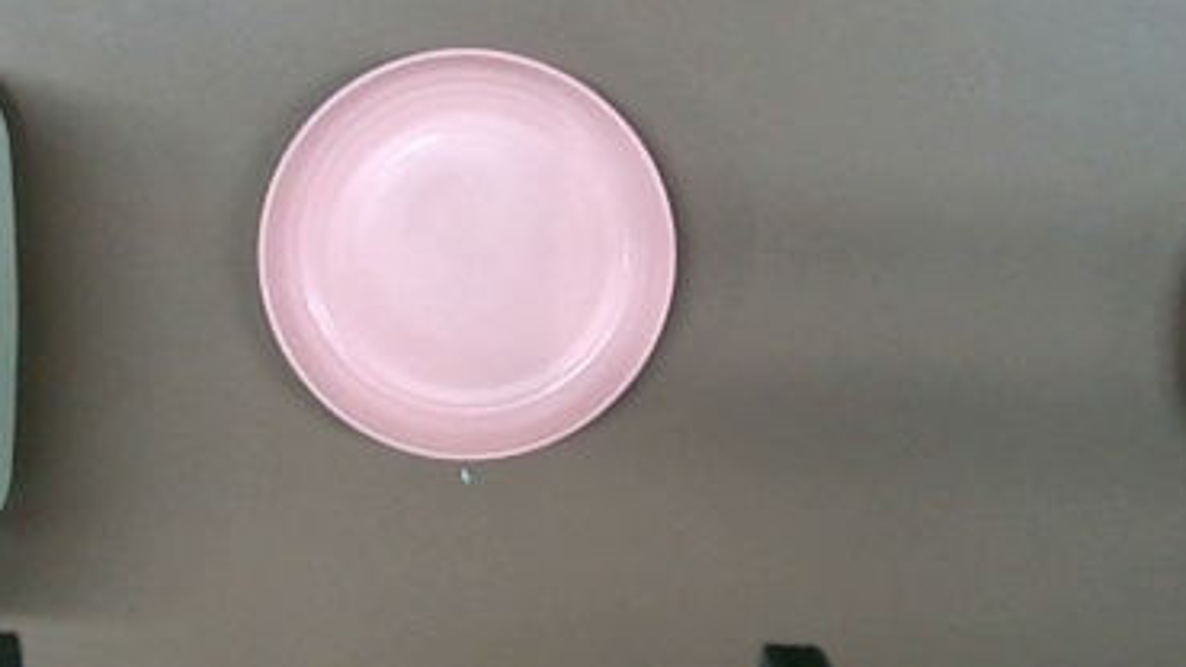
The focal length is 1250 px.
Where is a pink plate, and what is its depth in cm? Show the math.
Position in the image: (463, 254)
Endpoints: (258, 254), (677, 254)
Span in pixels = 677 - 258 = 419 px
True span ~ 20.3 cm
Distance = focal length * true span / span in pixels = 1250 * 20.3 / 419 = 60.6 cm
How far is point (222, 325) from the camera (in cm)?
62.4
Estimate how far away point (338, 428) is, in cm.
63.1
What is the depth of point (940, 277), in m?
0.614
